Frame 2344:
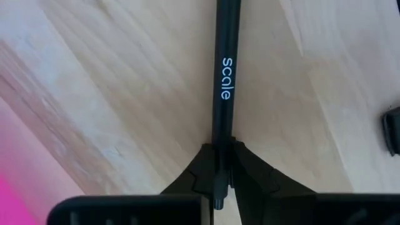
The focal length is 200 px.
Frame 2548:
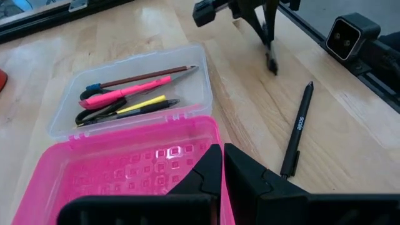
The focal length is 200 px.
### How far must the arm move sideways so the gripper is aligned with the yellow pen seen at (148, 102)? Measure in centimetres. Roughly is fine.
Around 9 cm left.

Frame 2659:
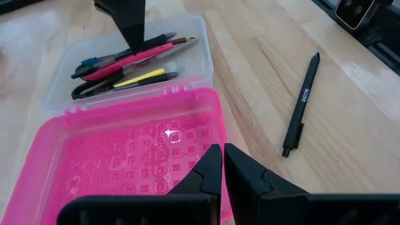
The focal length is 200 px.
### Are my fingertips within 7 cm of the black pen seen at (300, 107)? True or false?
false

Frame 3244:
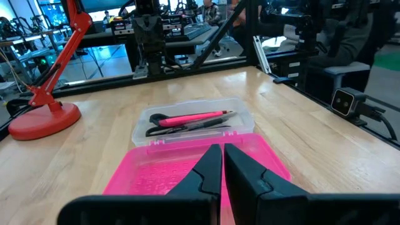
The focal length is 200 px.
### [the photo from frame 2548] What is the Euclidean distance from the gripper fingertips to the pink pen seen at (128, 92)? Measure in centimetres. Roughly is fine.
The fingertips are 24 cm from the pink pen seen at (128, 92).

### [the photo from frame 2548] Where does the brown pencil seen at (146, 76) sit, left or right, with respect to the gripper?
Left!

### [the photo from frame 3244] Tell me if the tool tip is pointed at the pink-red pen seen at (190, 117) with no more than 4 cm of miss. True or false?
false

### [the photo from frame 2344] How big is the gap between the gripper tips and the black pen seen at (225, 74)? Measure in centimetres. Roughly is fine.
approx 5 cm

